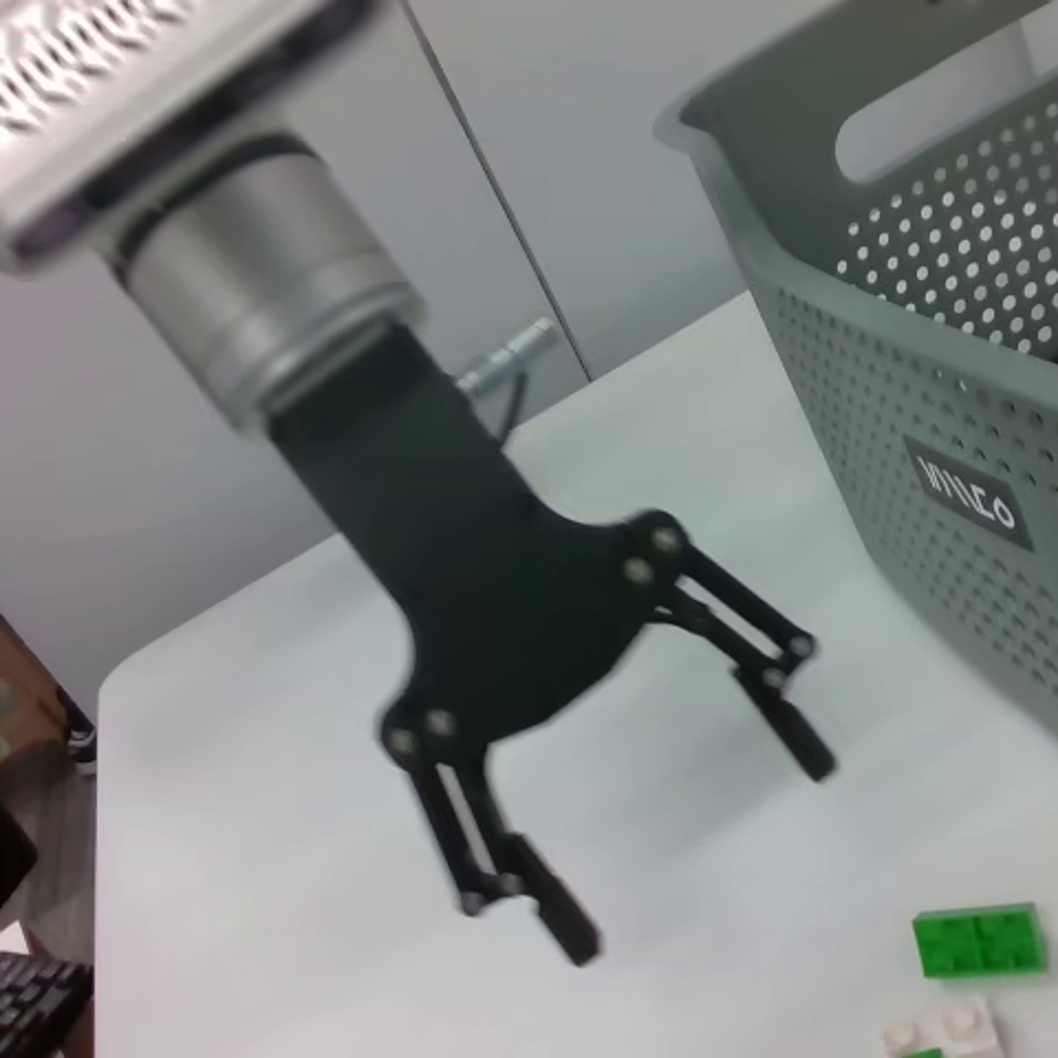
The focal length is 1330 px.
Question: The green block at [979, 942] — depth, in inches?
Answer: approx. 14.2 in

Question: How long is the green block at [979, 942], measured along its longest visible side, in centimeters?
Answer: approx. 3.4 cm

